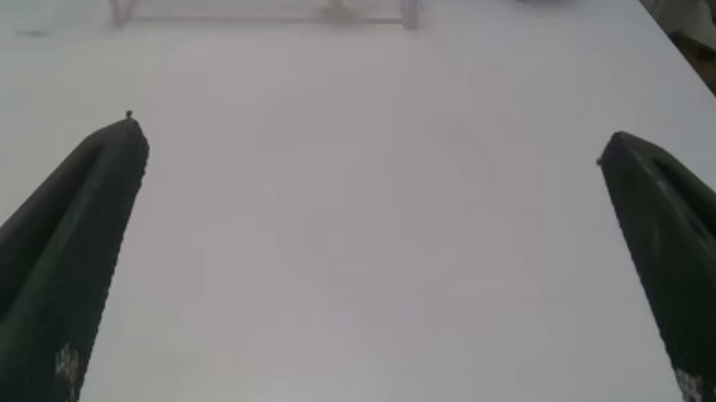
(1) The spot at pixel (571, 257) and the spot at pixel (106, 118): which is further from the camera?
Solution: The more distant is the spot at pixel (106, 118).
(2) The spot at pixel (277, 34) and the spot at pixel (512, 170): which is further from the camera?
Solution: The more distant is the spot at pixel (277, 34).
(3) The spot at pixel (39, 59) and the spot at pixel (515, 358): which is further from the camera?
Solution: The more distant is the spot at pixel (39, 59).
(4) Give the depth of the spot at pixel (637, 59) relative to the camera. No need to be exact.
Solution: 45 cm.
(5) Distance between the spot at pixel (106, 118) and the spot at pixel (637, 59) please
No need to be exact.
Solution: I'd say 38 cm.
